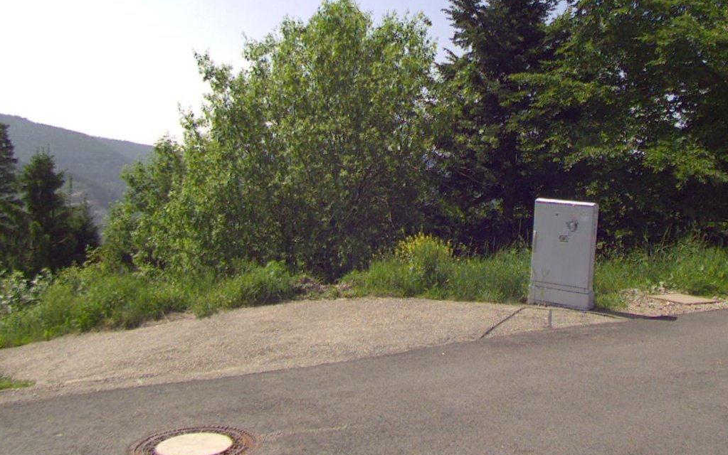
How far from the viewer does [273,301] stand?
9463mm

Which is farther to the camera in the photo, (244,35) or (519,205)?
(519,205)

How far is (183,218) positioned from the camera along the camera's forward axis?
1429 centimetres

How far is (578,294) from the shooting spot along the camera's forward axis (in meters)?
8.99

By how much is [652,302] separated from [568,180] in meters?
7.39

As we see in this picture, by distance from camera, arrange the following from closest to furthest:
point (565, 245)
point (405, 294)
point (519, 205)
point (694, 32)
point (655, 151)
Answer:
point (565, 245), point (405, 294), point (694, 32), point (655, 151), point (519, 205)

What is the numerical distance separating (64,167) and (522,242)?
28.1 metres

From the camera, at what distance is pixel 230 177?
1377 centimetres

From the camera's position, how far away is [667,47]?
14.4 meters

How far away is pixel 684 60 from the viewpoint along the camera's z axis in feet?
42.5

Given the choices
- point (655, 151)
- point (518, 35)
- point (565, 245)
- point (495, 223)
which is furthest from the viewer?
point (495, 223)

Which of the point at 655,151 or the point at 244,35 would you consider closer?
the point at 655,151

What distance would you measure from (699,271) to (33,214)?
2970 centimetres

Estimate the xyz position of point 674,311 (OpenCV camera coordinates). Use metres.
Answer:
(3.85, 1.00, 8.83)

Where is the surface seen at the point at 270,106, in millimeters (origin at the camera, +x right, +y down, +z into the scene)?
(-2046, -2563, 15415)

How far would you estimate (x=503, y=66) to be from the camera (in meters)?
16.5

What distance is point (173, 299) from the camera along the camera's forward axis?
31.0ft

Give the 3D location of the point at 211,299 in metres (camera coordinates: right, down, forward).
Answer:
(-2.00, 0.91, 9.37)

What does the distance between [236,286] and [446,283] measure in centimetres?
288

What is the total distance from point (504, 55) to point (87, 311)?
10.6m

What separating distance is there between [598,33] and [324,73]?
658 centimetres

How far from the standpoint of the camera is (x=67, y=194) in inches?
1395

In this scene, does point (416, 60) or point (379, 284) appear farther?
point (416, 60)
